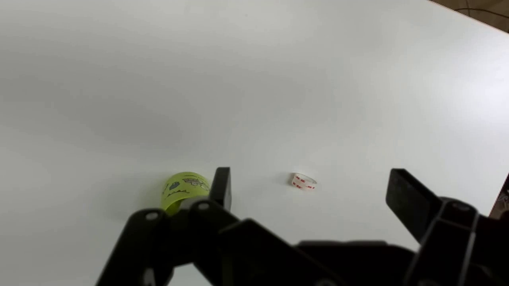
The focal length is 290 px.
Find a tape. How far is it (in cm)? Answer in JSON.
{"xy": [304, 181], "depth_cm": 54.0}
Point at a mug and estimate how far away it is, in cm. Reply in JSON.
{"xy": [183, 185], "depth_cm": 44.6}
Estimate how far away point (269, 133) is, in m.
0.516
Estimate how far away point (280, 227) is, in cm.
58.3
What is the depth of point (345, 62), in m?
0.512
